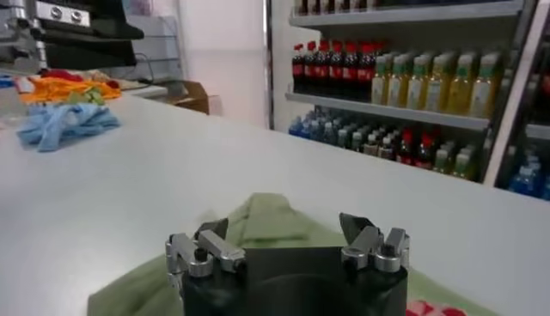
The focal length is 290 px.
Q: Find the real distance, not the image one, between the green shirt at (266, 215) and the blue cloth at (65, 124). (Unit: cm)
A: roughly 57 cm
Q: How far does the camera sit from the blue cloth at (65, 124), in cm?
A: roughly 65 cm
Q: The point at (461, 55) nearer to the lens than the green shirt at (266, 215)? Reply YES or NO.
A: NO
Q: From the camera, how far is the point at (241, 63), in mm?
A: roughly 2481 mm
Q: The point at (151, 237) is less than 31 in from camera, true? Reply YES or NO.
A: YES
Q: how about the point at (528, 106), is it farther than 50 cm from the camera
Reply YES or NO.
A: YES
